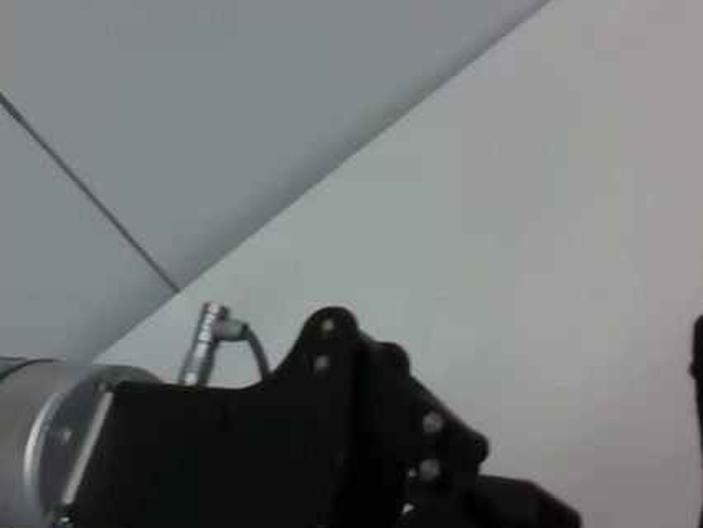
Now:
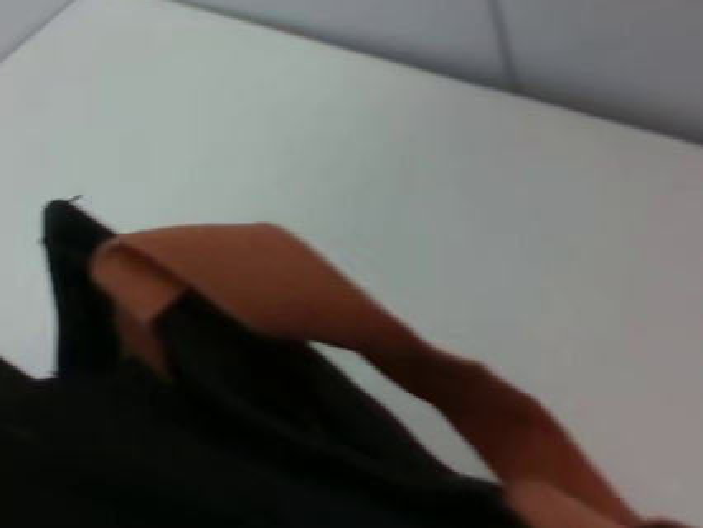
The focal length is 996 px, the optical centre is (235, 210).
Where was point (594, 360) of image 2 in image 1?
out of view
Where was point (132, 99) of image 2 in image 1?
[670, 89]
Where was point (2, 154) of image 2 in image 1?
[502, 142]
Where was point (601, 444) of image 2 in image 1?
out of view
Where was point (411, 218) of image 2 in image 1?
out of view
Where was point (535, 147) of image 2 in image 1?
out of view
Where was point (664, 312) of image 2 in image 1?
out of view
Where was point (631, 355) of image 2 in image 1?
out of view
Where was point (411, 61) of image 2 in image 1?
out of view
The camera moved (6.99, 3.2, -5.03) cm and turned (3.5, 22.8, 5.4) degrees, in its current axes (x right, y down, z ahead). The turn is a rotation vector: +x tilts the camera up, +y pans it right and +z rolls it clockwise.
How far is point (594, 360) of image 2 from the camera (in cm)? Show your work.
Same point in image 1: out of view, so can't triangulate
Depth ≈ 40.6 cm
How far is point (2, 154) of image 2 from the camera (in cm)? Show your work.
Same point in image 1: (502, 142)
Lens distortion: small
Corrected for the turn = (502, 142) rotated by (-3.5, -22.8, -5.4) degrees = (94, 199)
Disparity in x = 94 - 2 = 92 px
Pixels from centre = 94 - 235 = -141 px
Depth = (focal length × move right - pixels from centre × move ahead) / disparity = (996 × 6.99 - (-141) × (-5.03)) / 92 = (6962.04 - 709.23) / 92 = 6252.81 / 92 = 68.0 cm
